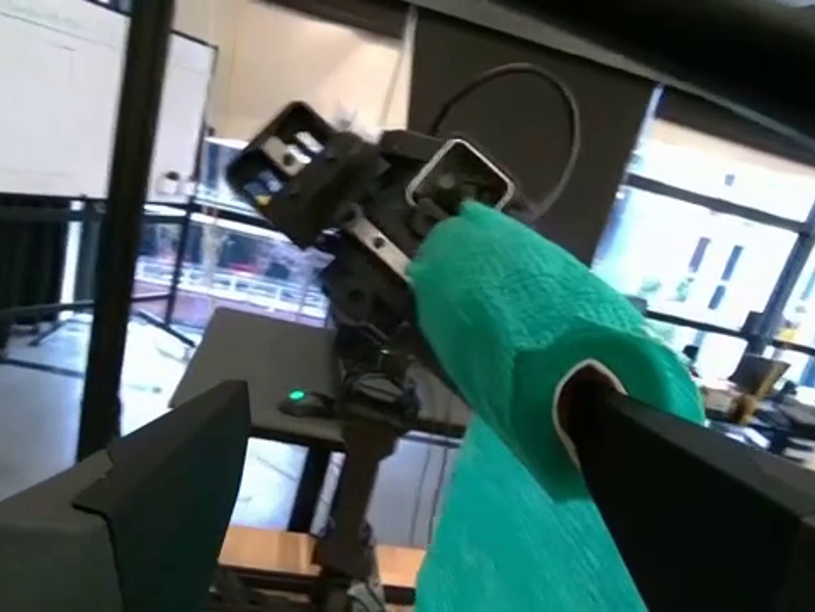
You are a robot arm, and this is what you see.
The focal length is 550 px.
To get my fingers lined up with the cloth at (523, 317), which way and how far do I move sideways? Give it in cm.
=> That's 2.3 cm right.
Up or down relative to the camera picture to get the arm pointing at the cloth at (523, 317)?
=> In the picture, up.
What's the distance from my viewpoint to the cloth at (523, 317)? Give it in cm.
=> It's roughly 11.3 cm from the lens.
